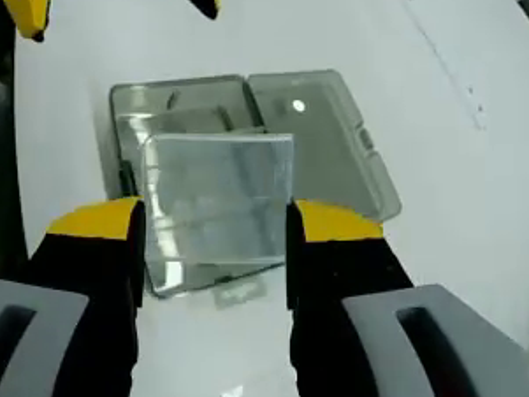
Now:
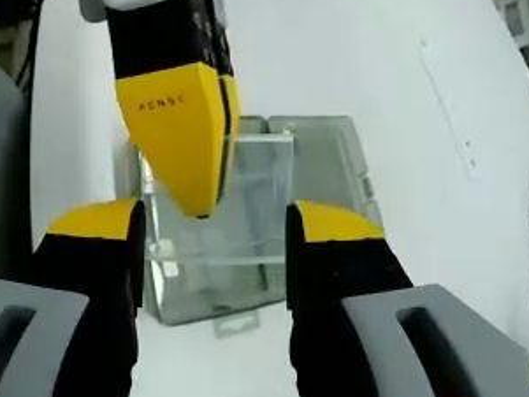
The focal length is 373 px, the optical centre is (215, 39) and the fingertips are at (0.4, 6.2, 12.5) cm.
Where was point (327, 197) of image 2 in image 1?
[325, 164]
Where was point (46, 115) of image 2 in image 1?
[29, 101]
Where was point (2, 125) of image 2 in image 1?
out of view
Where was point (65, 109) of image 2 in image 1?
[47, 95]
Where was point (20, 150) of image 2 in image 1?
[4, 137]
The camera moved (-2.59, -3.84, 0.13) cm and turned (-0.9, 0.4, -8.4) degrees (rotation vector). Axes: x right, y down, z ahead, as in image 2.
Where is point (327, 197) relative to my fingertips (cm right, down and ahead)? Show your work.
In image 1: (325, 164)
Lens distortion: too large to triangulate
Depth ≈ 31.8 cm
Right of the camera ≈ 10.6 cm
Down from the camera ≈ 15.0 cm
Offset = (right, down, depth) − fingertips = (10.6, 15.0, 31.8) − (0.4, 6.2, 12.5) = (10.2, 8.8, 19.3) cm
Would closing now pinch that exact spot? no
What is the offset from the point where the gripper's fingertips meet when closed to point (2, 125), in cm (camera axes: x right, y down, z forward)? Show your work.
In image 1: out of view, so can't triangulate
Depth ≈ 25.1 cm
Right of the camera ≈ -16.6 cm
Down from the camera ≈ 6.7 cm
Offset = (right, down, depth) − fingertips = (-16.6, 6.7, 25.1) − (0.4, 6.2, 12.5) = (-17.0, 0.5, 12.6) cm
Would closing now pinch that exact spot? no
